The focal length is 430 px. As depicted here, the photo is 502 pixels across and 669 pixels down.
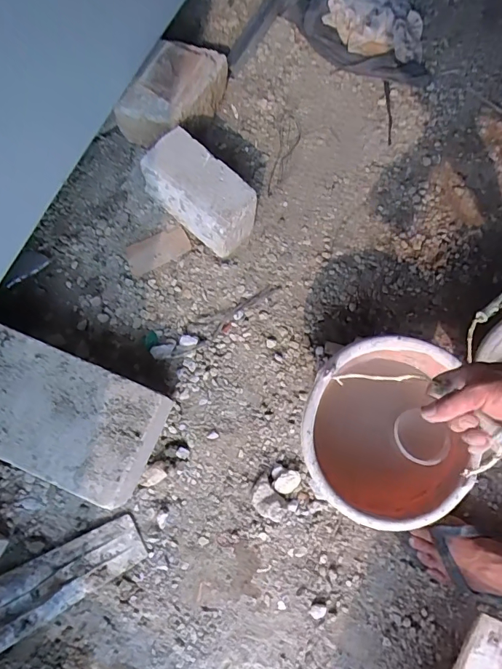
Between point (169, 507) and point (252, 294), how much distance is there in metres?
0.437

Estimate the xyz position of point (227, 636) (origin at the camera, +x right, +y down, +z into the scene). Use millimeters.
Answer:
(-40, 515, 736)

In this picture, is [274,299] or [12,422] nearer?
[12,422]

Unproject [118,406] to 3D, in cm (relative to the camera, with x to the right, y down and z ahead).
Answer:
(-22.1, 12.0, 71.7)

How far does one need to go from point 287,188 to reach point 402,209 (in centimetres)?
25.5

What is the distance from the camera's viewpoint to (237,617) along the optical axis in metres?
0.744

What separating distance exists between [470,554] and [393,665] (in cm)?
23.2

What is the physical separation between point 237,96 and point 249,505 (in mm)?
872

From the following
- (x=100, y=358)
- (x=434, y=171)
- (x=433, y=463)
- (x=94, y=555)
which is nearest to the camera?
(x=433, y=463)

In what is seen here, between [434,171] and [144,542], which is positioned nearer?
[144,542]

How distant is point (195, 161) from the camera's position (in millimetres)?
781

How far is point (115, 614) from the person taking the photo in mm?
738

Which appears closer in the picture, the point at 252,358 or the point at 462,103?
the point at 252,358

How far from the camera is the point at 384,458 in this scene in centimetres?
69.9

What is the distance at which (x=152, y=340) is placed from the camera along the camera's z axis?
2.813 feet

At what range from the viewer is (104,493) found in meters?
0.684

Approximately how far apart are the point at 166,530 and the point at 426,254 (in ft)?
2.458

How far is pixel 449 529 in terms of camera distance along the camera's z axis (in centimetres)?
73.3

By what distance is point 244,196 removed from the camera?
0.769m

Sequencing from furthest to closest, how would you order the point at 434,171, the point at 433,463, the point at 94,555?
the point at 434,171 > the point at 94,555 > the point at 433,463

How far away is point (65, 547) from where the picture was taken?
0.755 m

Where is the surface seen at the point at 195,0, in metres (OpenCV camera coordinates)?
(-0.136, -0.816, 1.053)

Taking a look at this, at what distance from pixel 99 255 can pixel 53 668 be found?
0.744 meters
